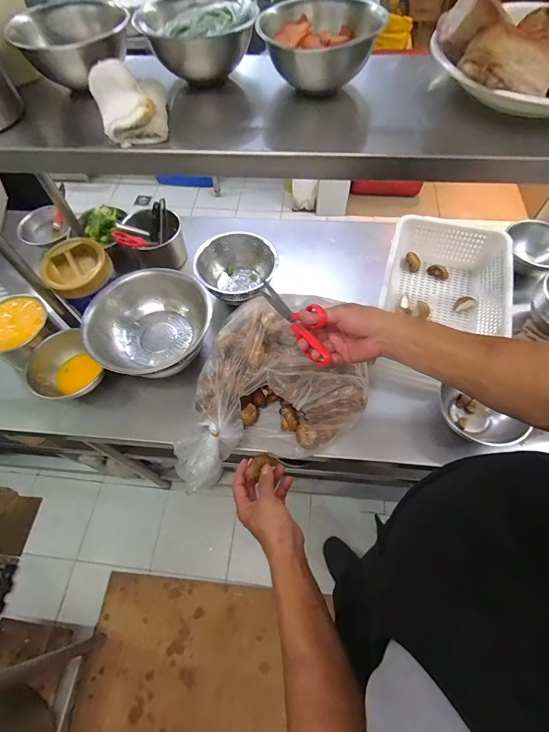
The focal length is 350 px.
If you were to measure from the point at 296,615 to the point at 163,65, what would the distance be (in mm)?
735

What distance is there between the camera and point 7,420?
2.514 feet

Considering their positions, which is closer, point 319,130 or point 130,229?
point 319,130

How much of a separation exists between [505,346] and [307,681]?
45.5 centimetres

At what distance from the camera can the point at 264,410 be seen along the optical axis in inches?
30.17

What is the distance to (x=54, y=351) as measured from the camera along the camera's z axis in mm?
801

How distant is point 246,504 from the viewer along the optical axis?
560 millimetres

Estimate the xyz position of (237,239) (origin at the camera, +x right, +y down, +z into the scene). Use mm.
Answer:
(-93, -321, 889)

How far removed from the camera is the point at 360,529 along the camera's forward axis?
1.440 meters

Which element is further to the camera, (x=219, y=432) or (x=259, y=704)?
(x=259, y=704)

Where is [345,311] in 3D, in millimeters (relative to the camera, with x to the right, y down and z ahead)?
(106, -81, 524)

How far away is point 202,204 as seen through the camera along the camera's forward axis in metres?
1.027

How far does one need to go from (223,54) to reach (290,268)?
672 mm

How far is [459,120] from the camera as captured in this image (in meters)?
0.424

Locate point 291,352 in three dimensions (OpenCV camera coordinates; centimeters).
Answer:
(3.3, -2.6, 68.2)

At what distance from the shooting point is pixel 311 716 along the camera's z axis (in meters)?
0.377

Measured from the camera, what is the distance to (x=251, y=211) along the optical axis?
1.036m

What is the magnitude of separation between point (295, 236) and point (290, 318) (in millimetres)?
553

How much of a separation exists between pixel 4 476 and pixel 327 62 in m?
1.994

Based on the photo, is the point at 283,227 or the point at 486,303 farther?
the point at 283,227

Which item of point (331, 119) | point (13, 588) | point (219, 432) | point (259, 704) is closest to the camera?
point (331, 119)

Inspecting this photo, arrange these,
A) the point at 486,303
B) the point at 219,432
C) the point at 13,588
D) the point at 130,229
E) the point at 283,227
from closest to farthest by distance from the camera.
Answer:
the point at 219,432 < the point at 486,303 < the point at 130,229 < the point at 283,227 < the point at 13,588

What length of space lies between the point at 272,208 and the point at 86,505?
58.81 inches
